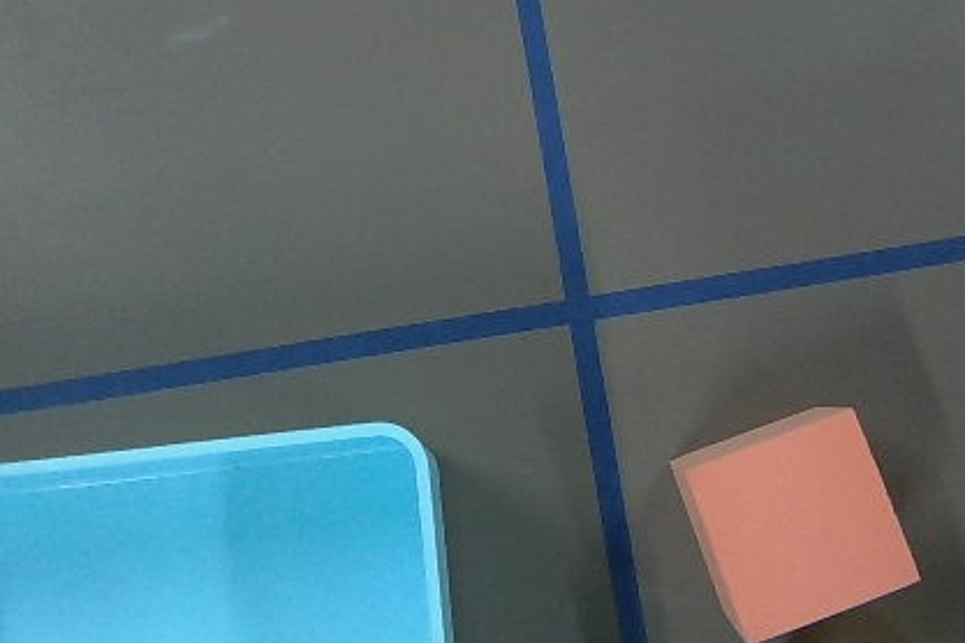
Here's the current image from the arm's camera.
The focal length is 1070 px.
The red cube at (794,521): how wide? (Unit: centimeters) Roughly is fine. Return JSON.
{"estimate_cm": 7}
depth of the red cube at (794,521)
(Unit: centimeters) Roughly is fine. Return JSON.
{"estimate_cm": 37}
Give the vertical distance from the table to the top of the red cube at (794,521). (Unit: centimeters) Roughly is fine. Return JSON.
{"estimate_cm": 6}
